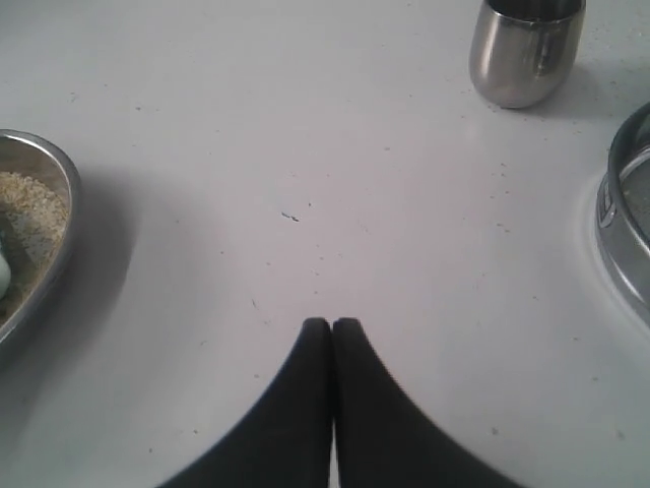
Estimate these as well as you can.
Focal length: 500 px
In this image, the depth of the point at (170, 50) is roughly 50.0 centimetres.
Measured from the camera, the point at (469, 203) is 33.5 centimetres away.
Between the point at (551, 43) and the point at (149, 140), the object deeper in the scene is the point at (149, 140).
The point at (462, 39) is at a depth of 46.6 centimetres.
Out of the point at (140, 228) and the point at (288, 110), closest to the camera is the point at (140, 228).
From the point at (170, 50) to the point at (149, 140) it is 14.0 centimetres.
